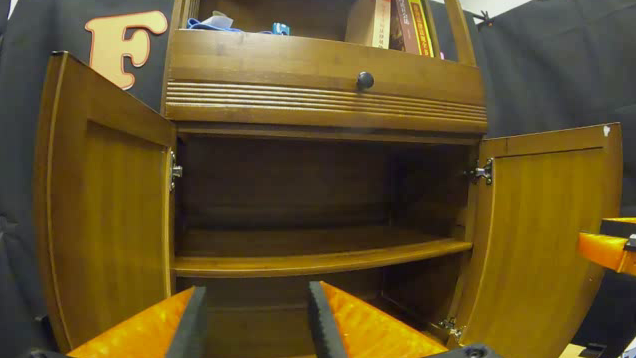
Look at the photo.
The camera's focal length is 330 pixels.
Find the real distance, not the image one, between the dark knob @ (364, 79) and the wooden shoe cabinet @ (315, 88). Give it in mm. The distance is about 77 mm.
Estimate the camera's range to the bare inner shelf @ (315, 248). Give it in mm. It's roughly 581 mm from the lens.
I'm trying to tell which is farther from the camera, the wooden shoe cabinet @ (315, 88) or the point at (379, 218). The point at (379, 218), I'd say.
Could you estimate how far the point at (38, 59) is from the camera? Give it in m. I'd say 0.635 m.
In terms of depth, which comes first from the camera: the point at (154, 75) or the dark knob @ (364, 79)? I'd say the dark knob @ (364, 79).
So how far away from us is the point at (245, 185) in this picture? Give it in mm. Depth: 755 mm.
